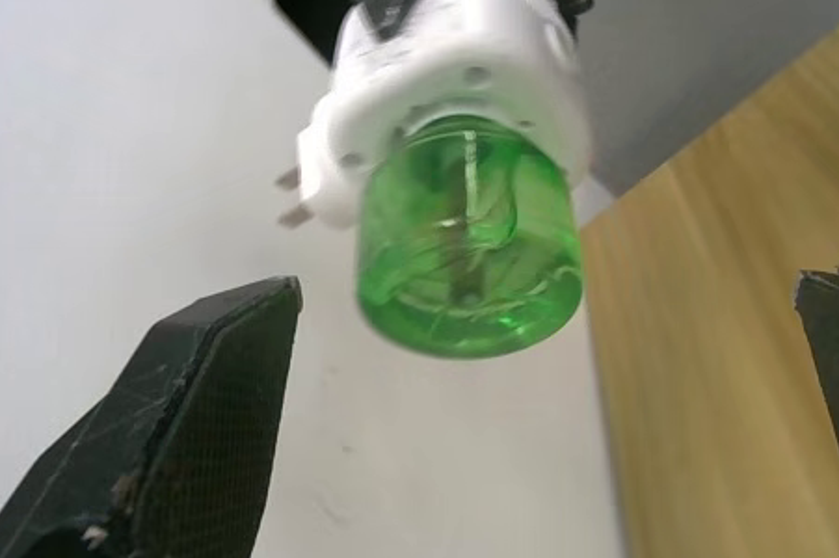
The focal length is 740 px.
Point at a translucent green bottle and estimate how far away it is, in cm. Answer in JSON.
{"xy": [467, 233], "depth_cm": 13.1}
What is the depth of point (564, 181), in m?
0.15
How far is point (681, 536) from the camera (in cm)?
39.7
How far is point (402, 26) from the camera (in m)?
0.15
